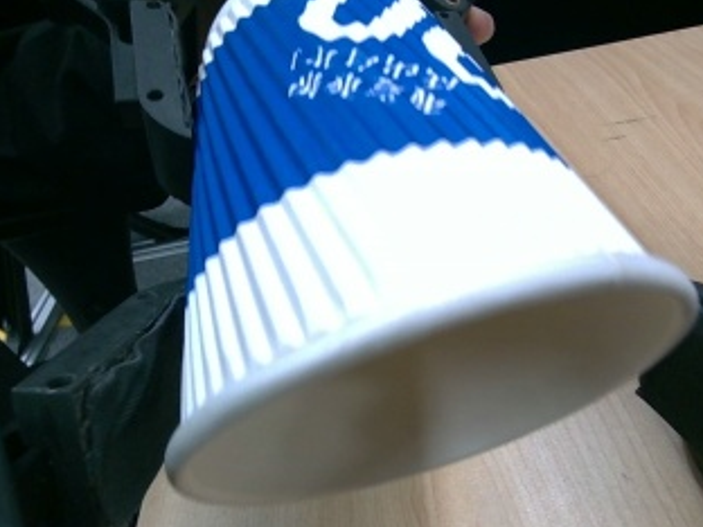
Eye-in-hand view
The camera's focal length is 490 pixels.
Q: Pick the farther one: the spot at 61,179 or the spot at 408,55.
A: spot at 61,179
Q: Pick the farther one: the spot at 37,442 or the spot at 582,496.
A: spot at 582,496
Q: Pick the farther one: the spot at 449,84 or the spot at 7,100.
A: spot at 7,100
Q: Along the viewing direction, how far away is the spot at 647,408 in centimeters? Digits only.
A: 19.0
Q: Judging from the image, how far is the spot at 61,179 from the spot at 408,55 in centimeters? Digits only.
A: 32.6
